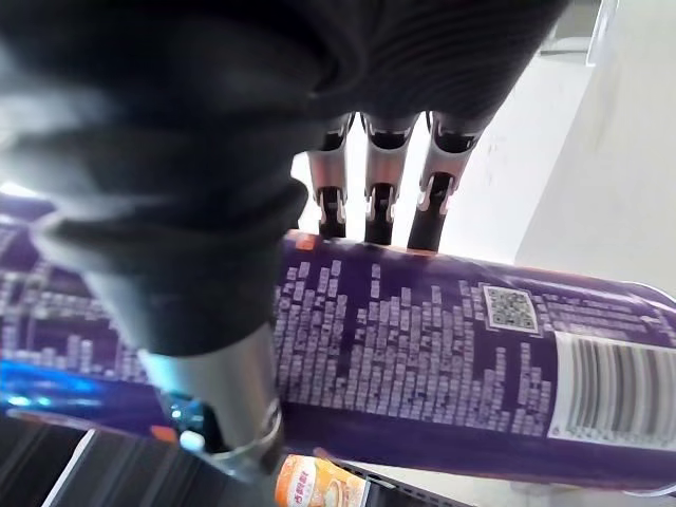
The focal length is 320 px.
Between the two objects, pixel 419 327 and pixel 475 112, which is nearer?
pixel 475 112

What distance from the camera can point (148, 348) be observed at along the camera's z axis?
62mm

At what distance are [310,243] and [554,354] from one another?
0.083 metres

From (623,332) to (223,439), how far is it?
0.123 m

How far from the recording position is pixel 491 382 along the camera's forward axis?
0.092m

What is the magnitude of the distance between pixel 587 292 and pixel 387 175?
0.271 ft

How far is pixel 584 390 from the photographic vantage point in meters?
0.092

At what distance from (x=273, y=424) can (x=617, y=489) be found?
112 mm

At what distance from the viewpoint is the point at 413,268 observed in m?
0.108

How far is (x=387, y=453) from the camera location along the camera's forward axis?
93mm

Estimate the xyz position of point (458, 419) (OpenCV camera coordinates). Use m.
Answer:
(0.037, 0.045, 0.090)

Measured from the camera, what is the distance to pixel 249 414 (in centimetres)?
7.4

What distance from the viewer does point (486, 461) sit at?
0.093 meters

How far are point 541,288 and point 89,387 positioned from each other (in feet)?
0.469

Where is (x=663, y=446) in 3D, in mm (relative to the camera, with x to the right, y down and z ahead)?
(100, 55, 92)

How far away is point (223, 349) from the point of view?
0.064 m

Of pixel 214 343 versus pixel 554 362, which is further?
pixel 554 362

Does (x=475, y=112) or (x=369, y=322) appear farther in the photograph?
(x=369, y=322)

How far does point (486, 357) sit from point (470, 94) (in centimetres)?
7.1

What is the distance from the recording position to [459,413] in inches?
3.55

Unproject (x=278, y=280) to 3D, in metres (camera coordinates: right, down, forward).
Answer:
(-0.015, 0.005, 0.093)
